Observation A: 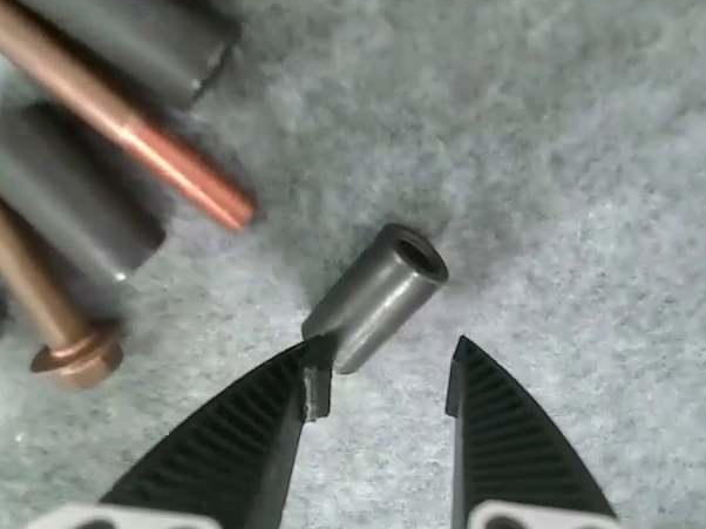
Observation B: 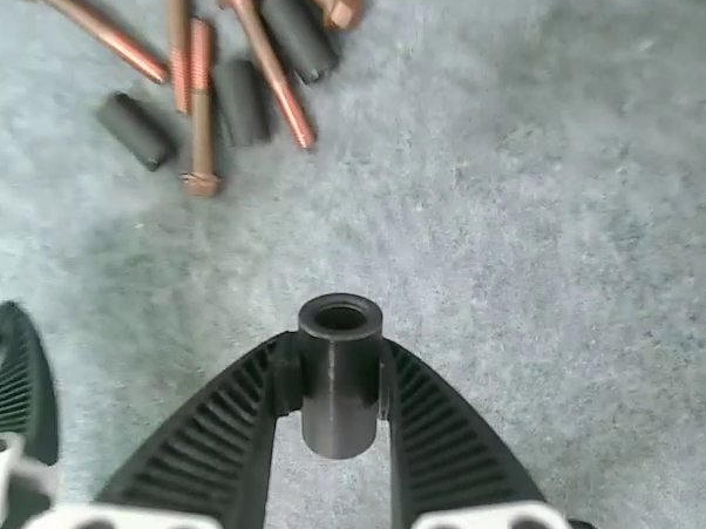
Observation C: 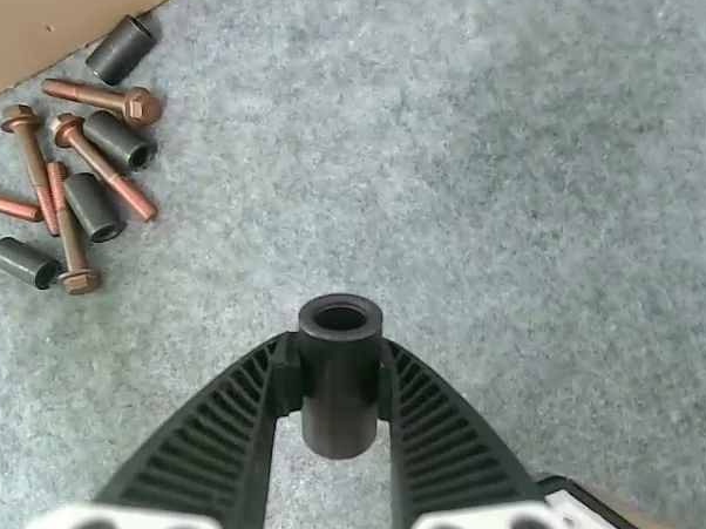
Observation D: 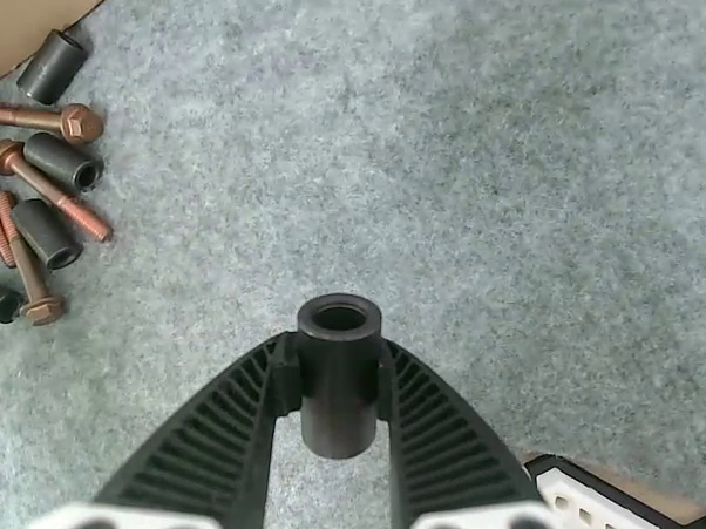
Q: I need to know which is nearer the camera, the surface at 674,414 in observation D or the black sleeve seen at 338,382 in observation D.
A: the black sleeve seen at 338,382 in observation D
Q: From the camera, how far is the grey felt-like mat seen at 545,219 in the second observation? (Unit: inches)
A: about 9.4 inches
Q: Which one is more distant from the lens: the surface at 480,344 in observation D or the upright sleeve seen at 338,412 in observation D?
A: the surface at 480,344 in observation D
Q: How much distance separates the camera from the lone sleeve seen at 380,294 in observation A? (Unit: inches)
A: about 4.4 inches
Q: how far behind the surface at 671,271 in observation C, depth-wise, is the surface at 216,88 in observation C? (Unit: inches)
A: about 2.3 inches
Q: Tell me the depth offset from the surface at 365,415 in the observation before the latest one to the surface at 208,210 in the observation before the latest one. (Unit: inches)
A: about 5.8 inches
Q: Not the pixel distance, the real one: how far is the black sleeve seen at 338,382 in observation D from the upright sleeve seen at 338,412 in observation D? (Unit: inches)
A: about 0.4 inches
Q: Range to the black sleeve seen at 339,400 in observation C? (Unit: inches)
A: about 4.9 inches
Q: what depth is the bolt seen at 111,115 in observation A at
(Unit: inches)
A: about 3.8 inches
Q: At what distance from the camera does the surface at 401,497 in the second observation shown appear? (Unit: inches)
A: about 3.3 inches
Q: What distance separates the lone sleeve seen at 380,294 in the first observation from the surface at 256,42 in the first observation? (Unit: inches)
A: about 2.2 inches
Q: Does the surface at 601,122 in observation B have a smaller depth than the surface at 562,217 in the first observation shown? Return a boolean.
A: false
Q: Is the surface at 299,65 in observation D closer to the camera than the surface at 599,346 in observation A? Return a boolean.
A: false
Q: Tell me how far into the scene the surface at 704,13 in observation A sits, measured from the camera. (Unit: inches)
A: about 4.0 inches
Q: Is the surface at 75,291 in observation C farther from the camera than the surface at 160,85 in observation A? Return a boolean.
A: true
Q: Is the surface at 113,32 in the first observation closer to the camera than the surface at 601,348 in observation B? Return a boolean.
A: true
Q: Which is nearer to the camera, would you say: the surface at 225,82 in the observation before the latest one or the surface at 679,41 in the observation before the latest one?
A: the surface at 679,41 in the observation before the latest one
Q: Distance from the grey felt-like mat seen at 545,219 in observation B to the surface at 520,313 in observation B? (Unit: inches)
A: about 1.8 inches
